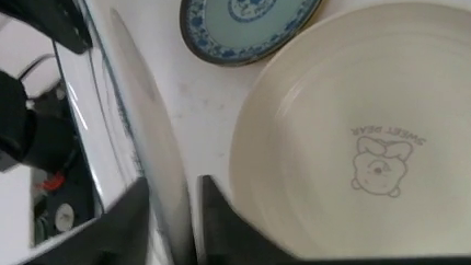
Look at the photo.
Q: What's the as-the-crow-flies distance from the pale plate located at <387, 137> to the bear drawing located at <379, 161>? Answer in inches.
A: 0.6
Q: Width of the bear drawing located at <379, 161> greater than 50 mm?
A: No.
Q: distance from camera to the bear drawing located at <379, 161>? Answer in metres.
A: 0.272
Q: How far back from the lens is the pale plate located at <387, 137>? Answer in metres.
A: 0.273
